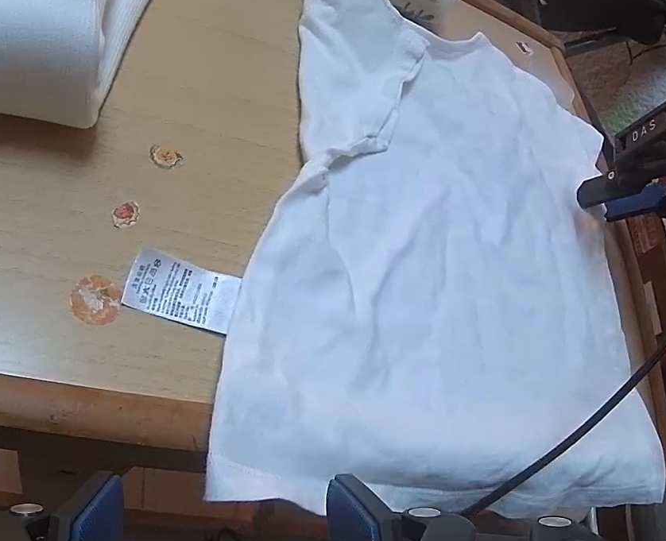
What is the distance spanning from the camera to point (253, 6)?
1.067ft

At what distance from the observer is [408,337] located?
10.20 inches

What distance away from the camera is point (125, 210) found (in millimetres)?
224

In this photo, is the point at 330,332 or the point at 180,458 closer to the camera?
the point at 180,458

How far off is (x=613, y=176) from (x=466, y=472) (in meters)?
0.21

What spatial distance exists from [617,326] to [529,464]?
0.438 feet

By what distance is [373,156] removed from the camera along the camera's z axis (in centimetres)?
30.2

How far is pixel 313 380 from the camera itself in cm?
22.2

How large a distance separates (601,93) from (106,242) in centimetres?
117.4

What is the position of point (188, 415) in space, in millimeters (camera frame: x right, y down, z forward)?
(-48, 49, 191)

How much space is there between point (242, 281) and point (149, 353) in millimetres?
49

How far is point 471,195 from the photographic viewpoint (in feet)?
1.07

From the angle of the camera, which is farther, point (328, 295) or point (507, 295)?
point (507, 295)

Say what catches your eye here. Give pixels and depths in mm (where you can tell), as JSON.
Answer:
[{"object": "white T-shirt", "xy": [427, 303], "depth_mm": 274}, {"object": "black cable", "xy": [637, 375]}]

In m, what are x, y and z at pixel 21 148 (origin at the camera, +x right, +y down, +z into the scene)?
(-0.123, -0.053, 0.215)

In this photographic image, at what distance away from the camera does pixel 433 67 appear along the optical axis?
36.8 cm

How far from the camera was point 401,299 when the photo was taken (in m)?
0.27
